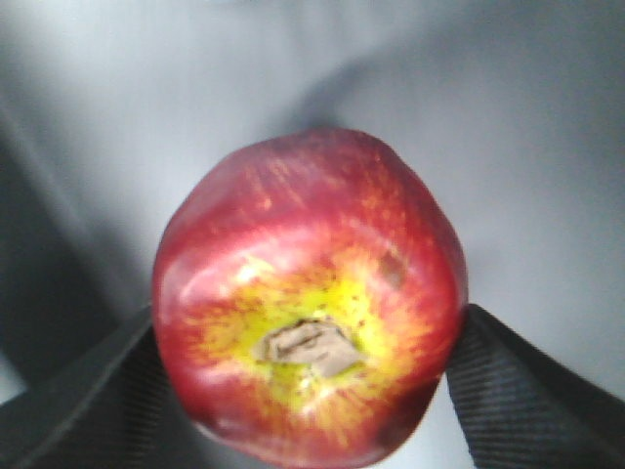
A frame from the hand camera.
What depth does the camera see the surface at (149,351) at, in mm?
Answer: About 100 millimeters
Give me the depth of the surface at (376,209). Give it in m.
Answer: About 0.093 meters
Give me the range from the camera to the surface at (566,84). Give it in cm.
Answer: About 19.0 centimeters
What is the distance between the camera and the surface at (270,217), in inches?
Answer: About 3.5 inches
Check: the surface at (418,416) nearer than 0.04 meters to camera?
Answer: No
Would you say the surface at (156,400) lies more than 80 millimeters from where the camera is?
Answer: Yes
